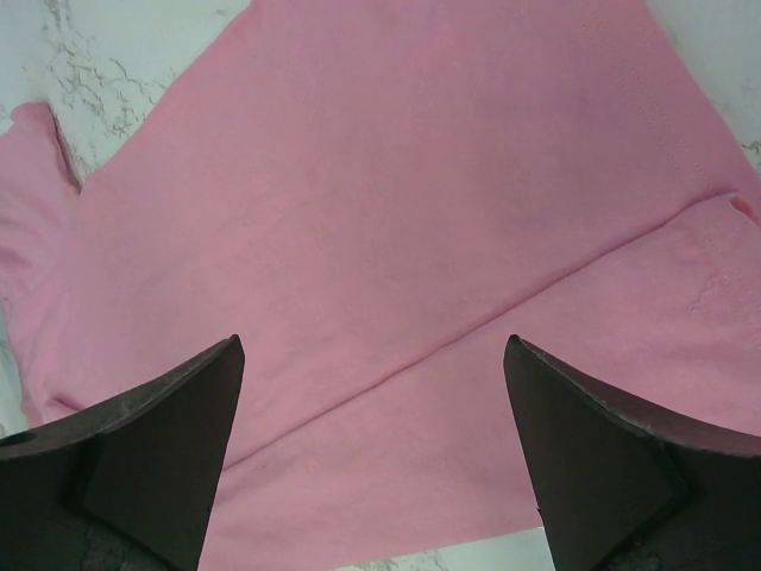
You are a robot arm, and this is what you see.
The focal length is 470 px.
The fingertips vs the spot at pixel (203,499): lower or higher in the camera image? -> Higher.
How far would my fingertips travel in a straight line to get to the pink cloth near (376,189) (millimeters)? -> ~143 millimetres.
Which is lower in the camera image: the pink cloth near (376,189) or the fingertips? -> The fingertips.
